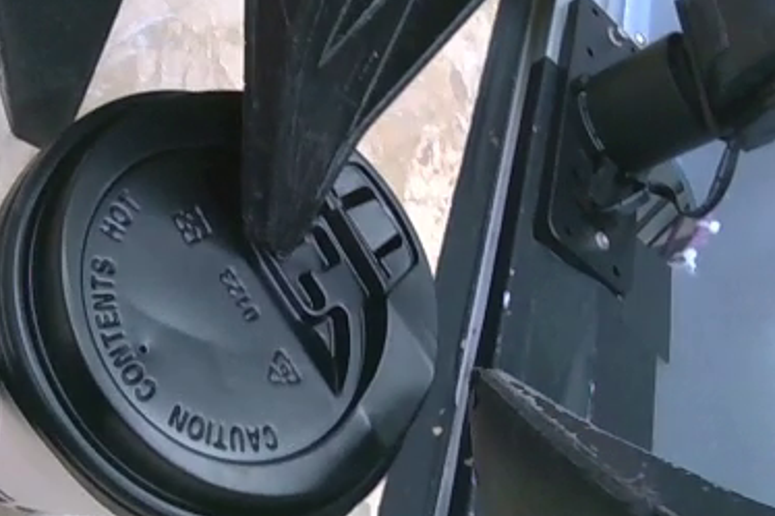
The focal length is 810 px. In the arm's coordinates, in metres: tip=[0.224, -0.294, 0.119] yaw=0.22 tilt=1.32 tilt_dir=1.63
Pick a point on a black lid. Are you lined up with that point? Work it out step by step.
Black lid: pixel (231, 392)
Where the gripper would land if lowered straight down: (229, 388)
Gap right in the picture ≈ -0.006 m
Gap up in the picture ≈ -0.004 m
Picture right, in the arm's axes = (cos(yaw), sin(yaw)) = (cos(0.22), sin(0.22)) = (0.976, 0.218)
Picture up, in the arm's axes = (-sin(yaw), cos(yaw)) = (-0.218, 0.976)
Move = gap right × picture right + gap up × picture up = -0.006 × (0.976, 0.218) + (-0.004) × (-0.218, 0.976) = (-0.005, -0.005) m
New position = tip + move = (0.224, -0.294) + (-0.005, -0.005) = (0.219, -0.299) m
Distance to move = √((-0.005)² + (-0.005)²) = 0.007 m
Lined up (within 0.02 m)? 0.007 < 0.02, so yes
